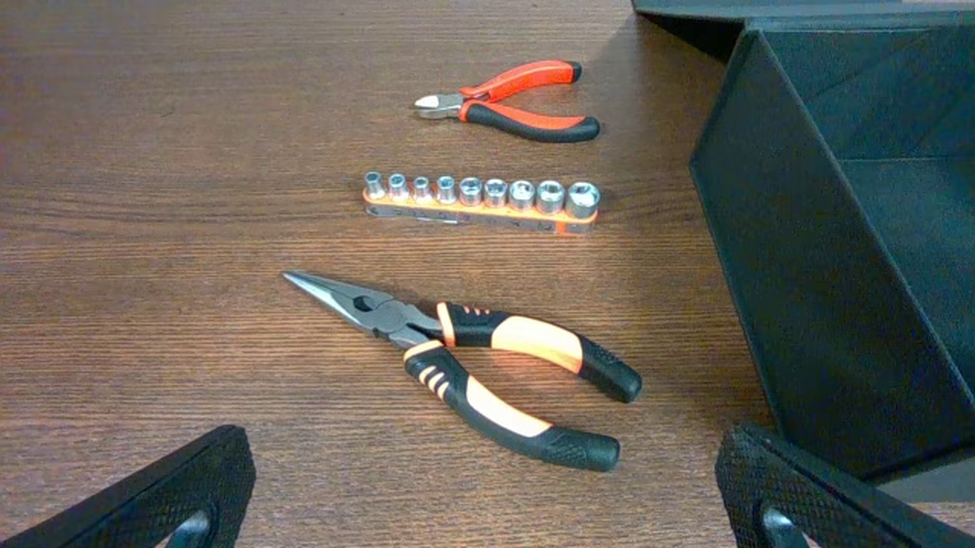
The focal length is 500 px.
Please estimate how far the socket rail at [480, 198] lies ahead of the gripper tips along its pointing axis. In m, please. 0.174 m.
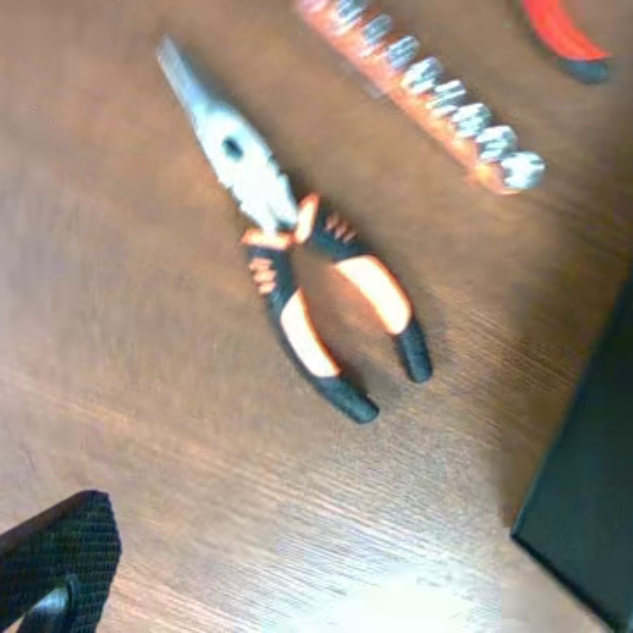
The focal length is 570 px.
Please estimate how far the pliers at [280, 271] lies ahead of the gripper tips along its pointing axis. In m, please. 0.136 m.
